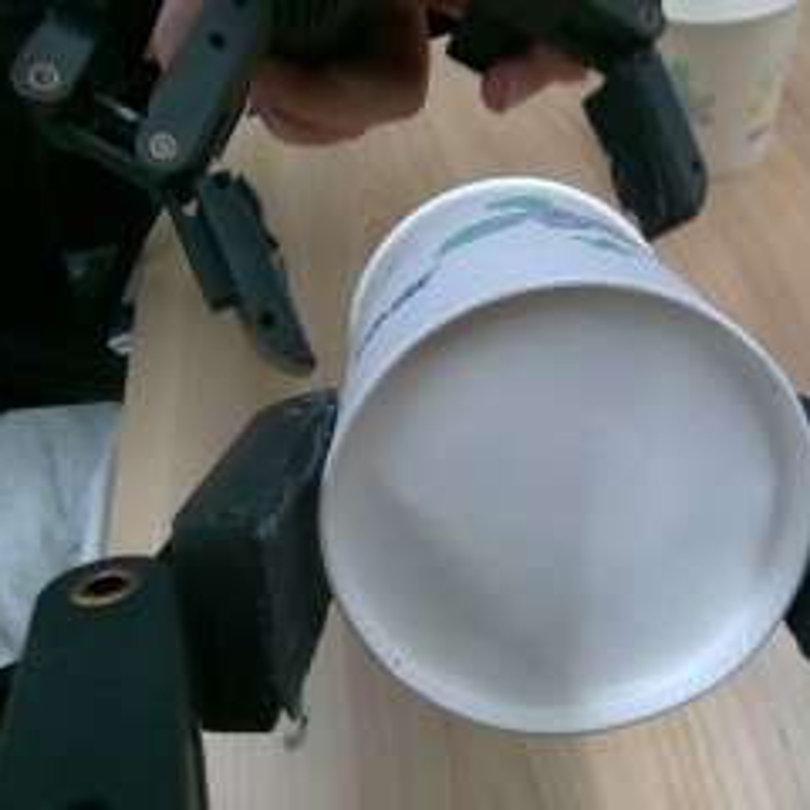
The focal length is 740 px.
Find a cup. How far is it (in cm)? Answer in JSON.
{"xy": [565, 507], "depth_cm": 8.0}
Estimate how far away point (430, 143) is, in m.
0.40
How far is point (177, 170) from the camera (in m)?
0.14
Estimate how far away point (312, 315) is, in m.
0.33
